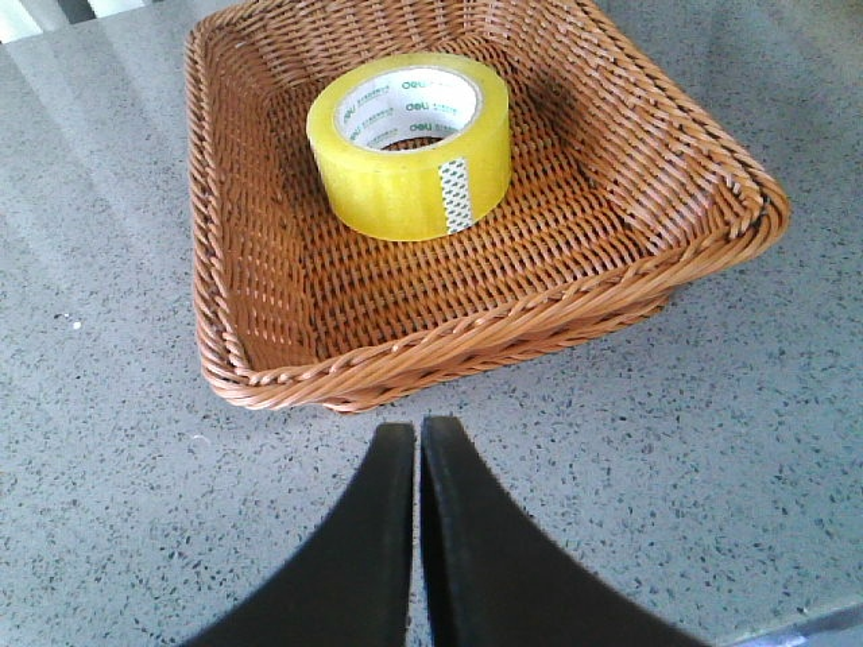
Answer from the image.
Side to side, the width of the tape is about ten centimetres.
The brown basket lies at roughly thirty-four centimetres from the camera.
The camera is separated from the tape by thirty-four centimetres.
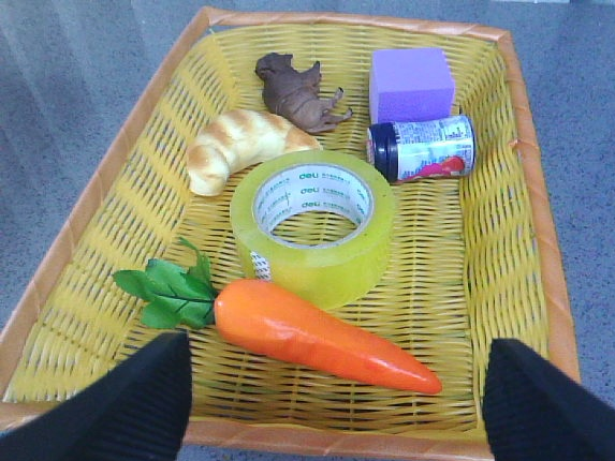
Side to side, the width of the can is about four centimetres.
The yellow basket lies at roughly thirty-six centimetres from the camera.
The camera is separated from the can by forty centimetres.
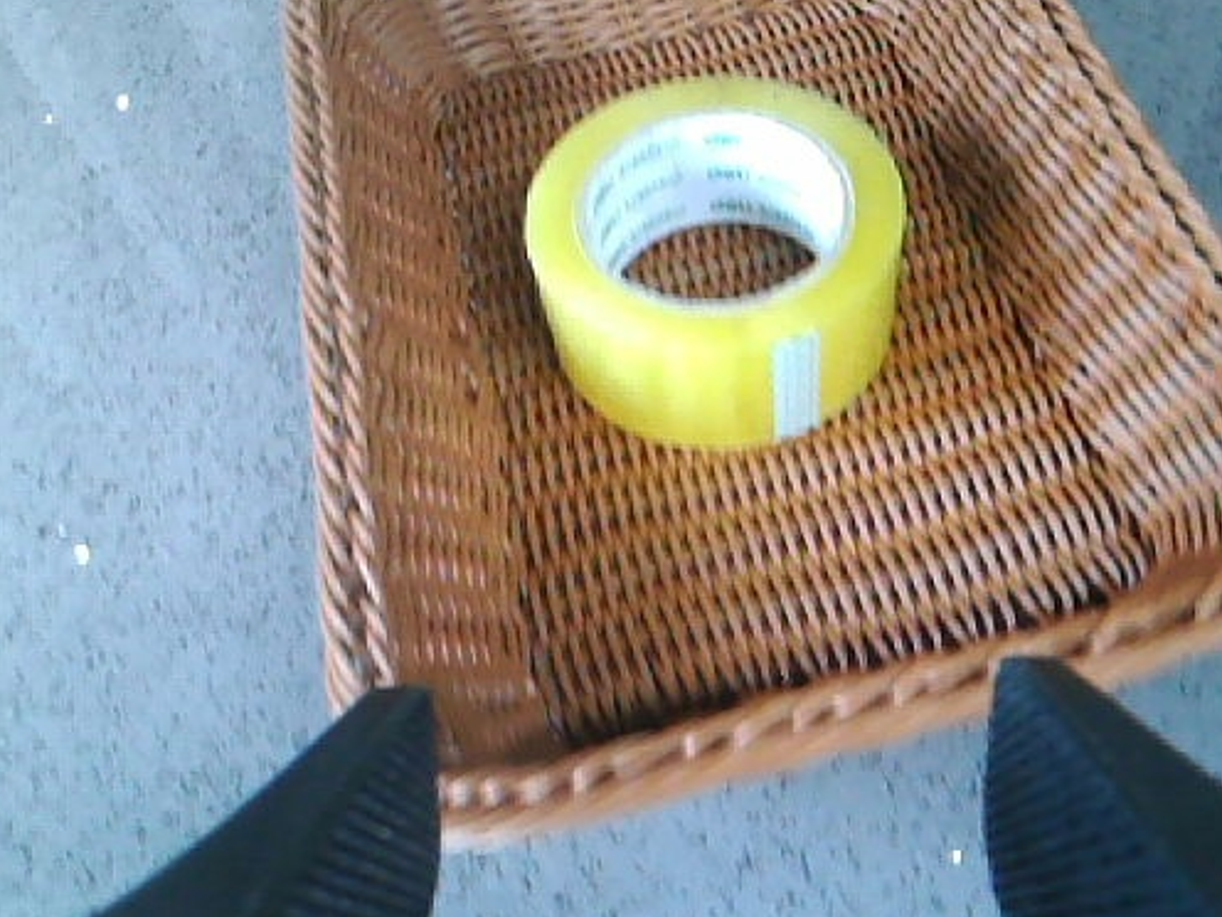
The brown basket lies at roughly thirty-five centimetres from the camera.
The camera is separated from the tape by thirty-three centimetres.
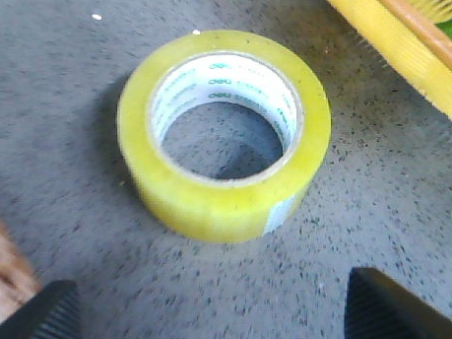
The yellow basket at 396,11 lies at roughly twenty-seven centimetres from the camera.
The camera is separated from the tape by twenty-eight centimetres.
